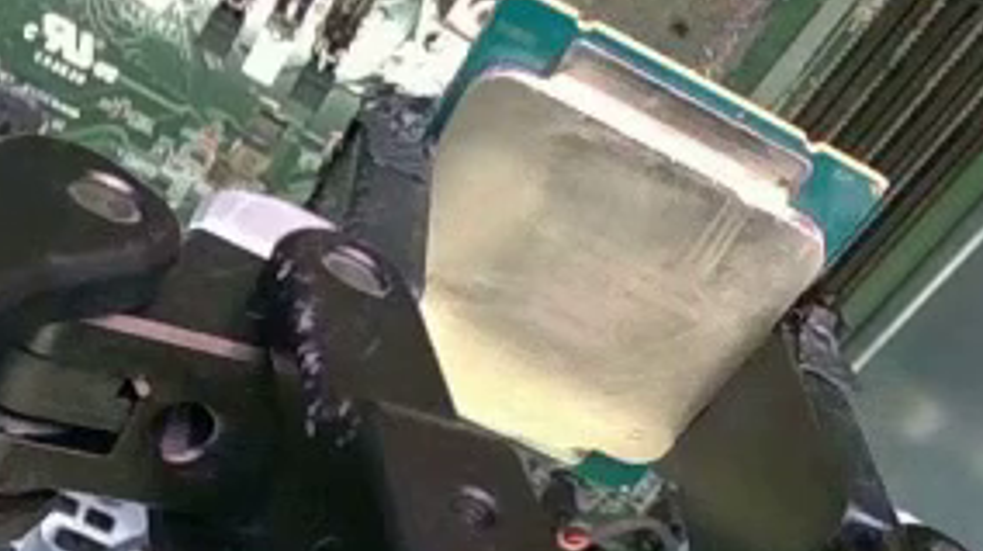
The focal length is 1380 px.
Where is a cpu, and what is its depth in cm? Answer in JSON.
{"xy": [603, 285], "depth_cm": 14.7}
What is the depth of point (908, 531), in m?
0.123
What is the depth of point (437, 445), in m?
0.091
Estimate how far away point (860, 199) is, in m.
0.144
